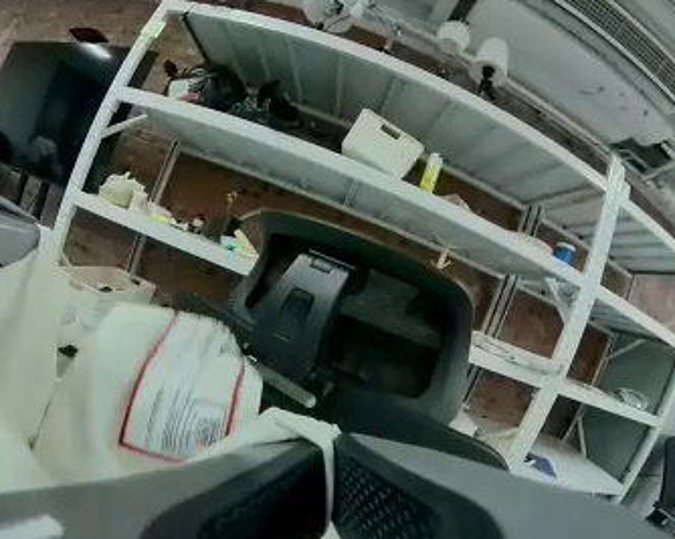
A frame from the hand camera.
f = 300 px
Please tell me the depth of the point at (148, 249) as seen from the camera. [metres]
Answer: ~1.52m
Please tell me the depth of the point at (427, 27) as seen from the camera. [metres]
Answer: ~1.46m
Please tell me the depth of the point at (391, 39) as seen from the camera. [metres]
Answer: ~1.07m
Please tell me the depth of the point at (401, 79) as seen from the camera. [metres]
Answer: ~1.01m
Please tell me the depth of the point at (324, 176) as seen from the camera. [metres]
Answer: ~1.15m
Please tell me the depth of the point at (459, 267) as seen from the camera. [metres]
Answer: ~1.62m
